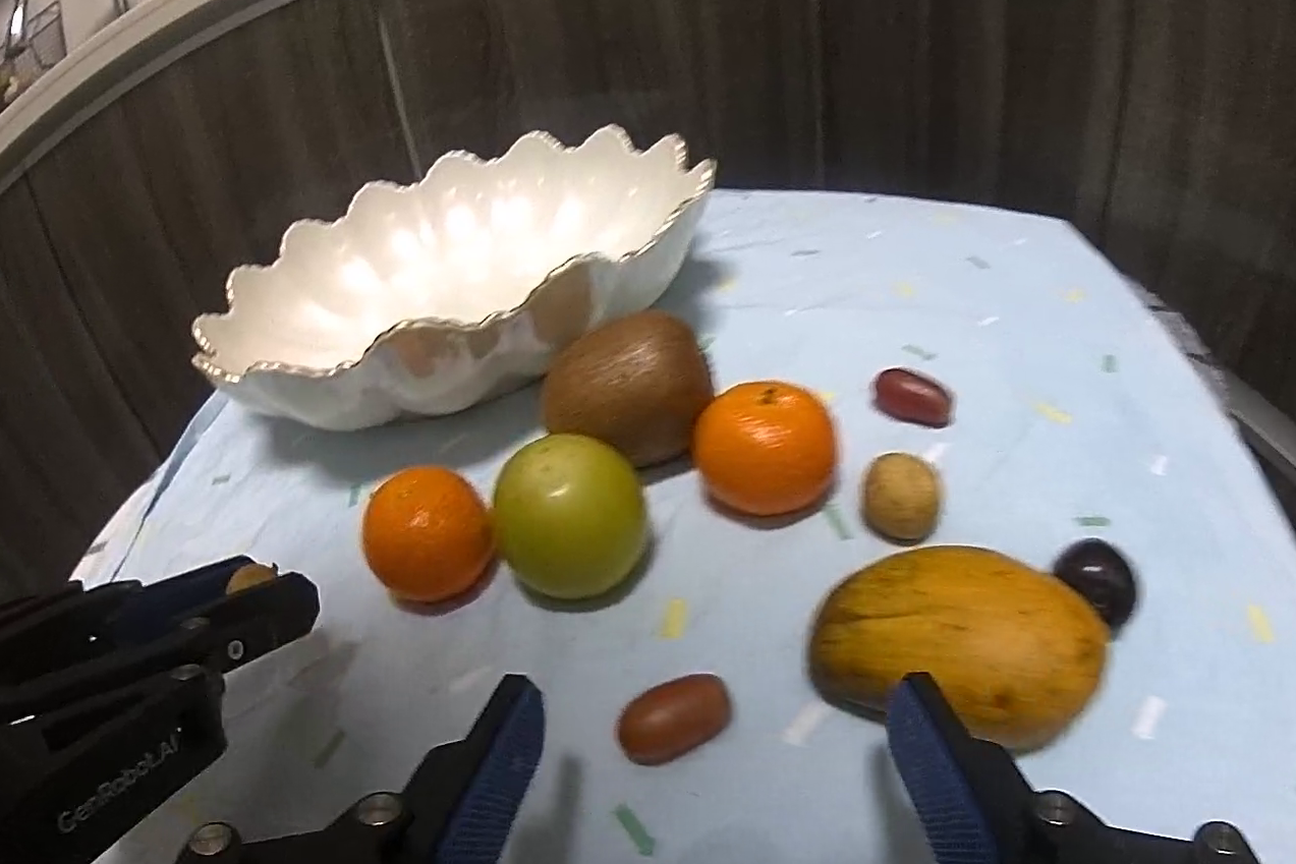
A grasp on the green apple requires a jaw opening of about 45 millimetres.
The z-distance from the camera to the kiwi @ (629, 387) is 200 millimetres.
